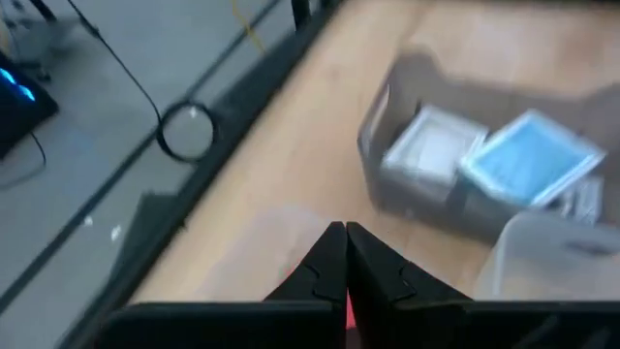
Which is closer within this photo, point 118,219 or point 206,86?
point 118,219

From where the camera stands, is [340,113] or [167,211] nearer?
[167,211]

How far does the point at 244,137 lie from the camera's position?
370mm

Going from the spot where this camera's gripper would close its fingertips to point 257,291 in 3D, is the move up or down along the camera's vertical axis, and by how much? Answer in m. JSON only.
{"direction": "down", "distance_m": 0.078}

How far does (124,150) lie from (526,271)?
187.1 cm

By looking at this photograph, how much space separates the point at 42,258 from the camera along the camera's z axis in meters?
1.39

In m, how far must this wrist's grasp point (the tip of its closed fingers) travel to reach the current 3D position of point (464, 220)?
0.18

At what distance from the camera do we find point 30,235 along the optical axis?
146.5 cm

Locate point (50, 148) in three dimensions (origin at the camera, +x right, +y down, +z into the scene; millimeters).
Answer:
(-1506, -169, 1786)

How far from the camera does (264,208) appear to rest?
0.31 meters

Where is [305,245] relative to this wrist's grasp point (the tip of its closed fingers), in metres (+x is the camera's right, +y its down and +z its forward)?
(-0.016, 0.042, 0.177)

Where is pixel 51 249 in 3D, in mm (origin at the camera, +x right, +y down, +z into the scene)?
(-1179, 323, 1404)

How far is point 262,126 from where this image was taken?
37.8cm

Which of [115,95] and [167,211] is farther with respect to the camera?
[115,95]

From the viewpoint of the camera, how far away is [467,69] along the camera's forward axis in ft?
1.24

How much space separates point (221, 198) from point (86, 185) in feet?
5.38

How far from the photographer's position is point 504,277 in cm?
24.5

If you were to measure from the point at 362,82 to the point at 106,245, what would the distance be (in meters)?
1.44

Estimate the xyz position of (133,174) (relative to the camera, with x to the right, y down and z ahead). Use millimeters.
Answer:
(-904, -16, 1572)

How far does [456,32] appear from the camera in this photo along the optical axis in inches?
16.54

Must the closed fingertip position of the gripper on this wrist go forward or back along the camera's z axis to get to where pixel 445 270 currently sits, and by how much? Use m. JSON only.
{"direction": "forward", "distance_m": 0.145}

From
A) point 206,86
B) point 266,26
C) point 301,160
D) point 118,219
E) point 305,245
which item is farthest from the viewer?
point 266,26

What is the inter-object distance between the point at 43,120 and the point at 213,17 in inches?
51.71

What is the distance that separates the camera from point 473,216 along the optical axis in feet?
0.78

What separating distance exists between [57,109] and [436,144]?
97.75 inches

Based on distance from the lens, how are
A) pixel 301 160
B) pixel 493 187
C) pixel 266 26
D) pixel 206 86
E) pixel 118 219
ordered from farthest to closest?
pixel 266 26, pixel 206 86, pixel 118 219, pixel 301 160, pixel 493 187

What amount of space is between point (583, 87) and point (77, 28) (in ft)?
10.98
